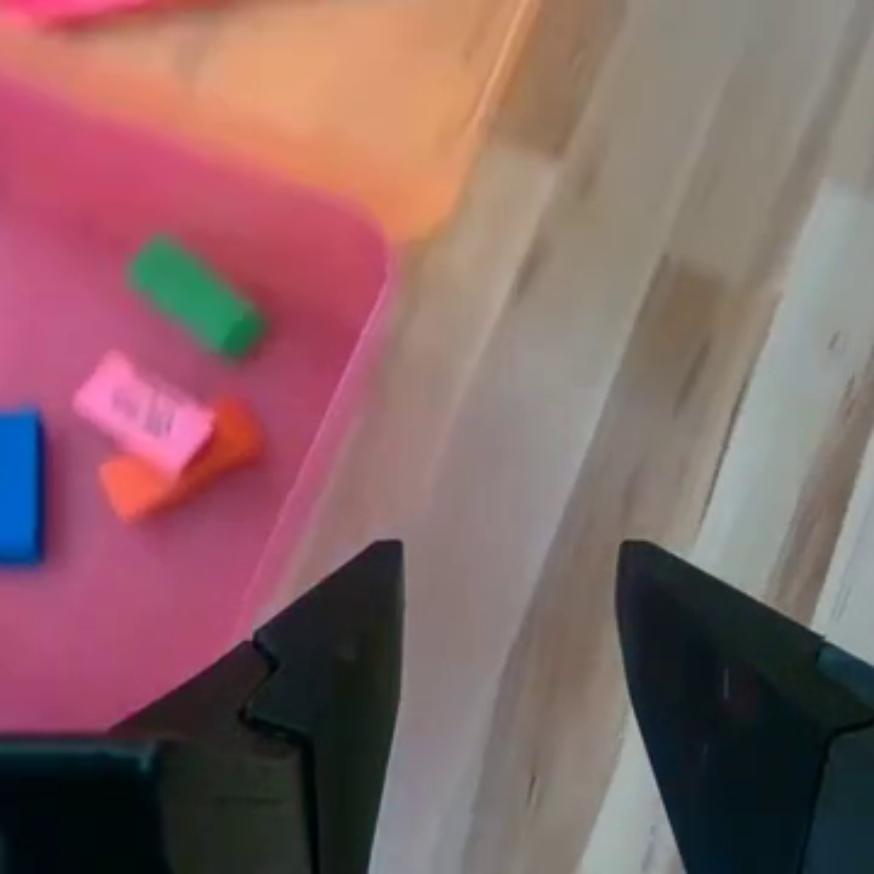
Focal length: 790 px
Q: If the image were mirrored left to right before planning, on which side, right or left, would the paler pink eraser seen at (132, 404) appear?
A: right
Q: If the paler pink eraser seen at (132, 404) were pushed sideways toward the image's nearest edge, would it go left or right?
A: left
